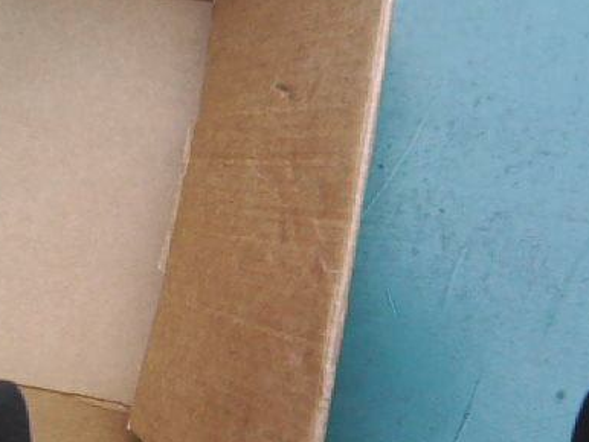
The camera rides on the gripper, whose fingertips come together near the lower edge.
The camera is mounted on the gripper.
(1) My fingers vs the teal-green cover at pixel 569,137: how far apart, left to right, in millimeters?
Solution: right 110 mm
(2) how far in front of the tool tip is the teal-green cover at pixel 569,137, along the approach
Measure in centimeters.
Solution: 19.9 cm
